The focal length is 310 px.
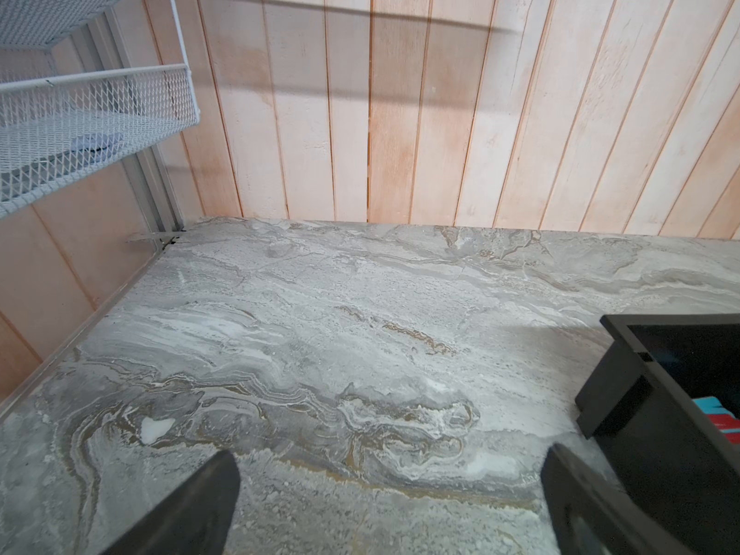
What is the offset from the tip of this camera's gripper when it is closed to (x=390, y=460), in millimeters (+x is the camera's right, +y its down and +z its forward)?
(7, 60, 106)

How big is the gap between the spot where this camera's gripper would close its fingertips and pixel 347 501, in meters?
0.12

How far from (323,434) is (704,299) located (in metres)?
0.44

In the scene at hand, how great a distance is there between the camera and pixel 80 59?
0.34 meters

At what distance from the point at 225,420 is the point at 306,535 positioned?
9.2 cm

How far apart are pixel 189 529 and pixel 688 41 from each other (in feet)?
1.96

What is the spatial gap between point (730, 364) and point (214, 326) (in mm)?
409

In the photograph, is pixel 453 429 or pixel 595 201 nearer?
pixel 453 429

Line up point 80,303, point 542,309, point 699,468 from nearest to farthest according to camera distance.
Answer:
point 699,468 < point 542,309 < point 80,303

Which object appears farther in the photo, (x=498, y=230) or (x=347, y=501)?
(x=498, y=230)

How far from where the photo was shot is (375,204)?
1.466 ft

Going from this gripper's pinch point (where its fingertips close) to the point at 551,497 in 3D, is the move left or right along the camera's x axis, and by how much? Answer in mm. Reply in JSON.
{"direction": "right", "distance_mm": 46}

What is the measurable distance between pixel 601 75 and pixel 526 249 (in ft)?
0.70

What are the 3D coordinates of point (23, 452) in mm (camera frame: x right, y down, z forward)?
(-216, 102, 206)

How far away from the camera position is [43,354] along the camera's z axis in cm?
30.0

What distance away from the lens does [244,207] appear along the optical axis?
1.486 ft

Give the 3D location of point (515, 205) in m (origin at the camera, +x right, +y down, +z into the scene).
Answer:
(0.216, -0.099, 0.449)

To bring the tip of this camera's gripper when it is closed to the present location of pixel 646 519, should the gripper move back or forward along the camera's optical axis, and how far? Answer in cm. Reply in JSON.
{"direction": "back", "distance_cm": 3.3}

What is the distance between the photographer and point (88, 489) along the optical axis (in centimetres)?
19.0

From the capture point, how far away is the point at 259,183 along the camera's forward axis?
43.7 centimetres

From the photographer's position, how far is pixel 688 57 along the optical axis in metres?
0.36

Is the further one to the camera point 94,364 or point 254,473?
point 94,364

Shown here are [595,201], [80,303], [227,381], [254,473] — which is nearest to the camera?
[254,473]

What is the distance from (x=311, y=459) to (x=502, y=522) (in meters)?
0.12

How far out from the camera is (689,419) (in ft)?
0.46

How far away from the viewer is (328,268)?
36.7 centimetres

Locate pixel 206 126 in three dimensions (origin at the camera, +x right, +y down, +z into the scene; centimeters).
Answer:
(-20.1, -17.4, 40.2)
